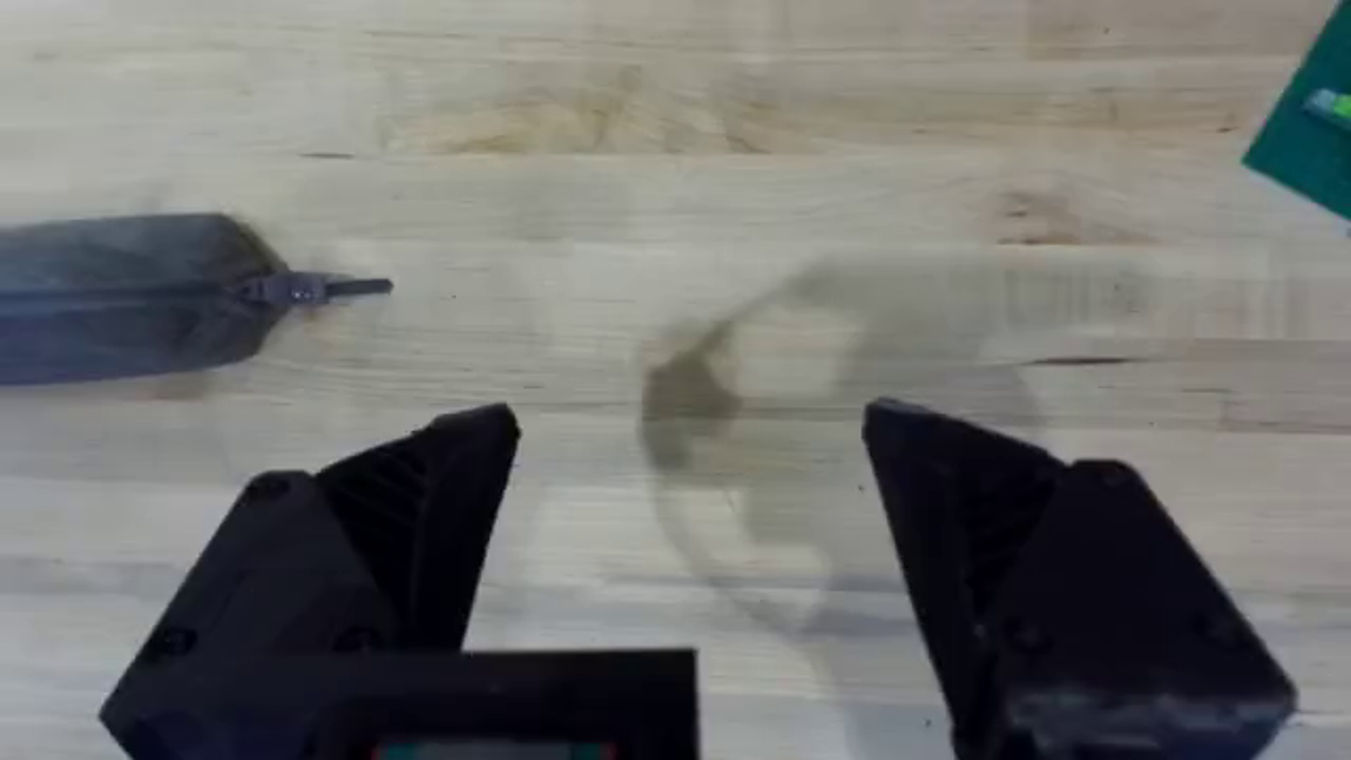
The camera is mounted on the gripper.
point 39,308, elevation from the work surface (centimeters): 8.7
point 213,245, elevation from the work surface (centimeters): 3.5
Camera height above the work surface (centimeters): 40.1
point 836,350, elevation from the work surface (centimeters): 0.0
